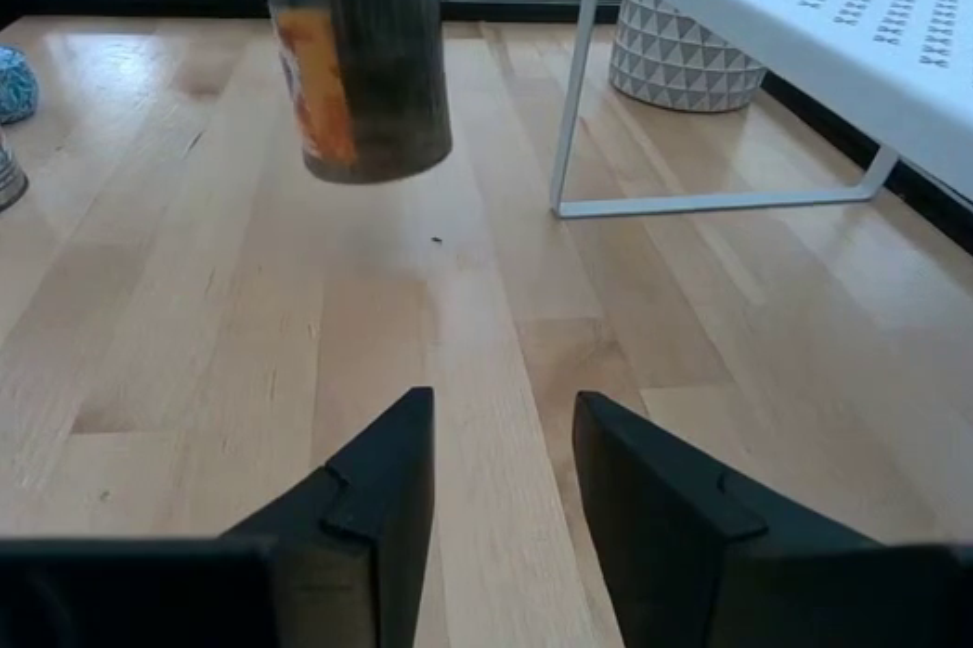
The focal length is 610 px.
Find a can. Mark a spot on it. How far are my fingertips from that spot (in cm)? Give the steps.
Where the fingertips would meet: at (511, 419), depth ≈ 10.9 cm
Can: at (355, 30), depth ≈ 25.1 cm
Ahead = object depth - fingertip depth = 25.1 - 10.9 = 14.2 cm
Right of the fingertips ≈ -5.1 cm
Down from the fingertips ≈ -13.7 cm
Straight-line distance = √(ahead² + right² + down²) = √(14.2² + (-5.1)² + (-13.7)²) = 20.4 cm
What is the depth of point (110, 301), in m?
0.292
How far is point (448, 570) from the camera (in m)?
0.200
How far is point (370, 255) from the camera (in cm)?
33.0
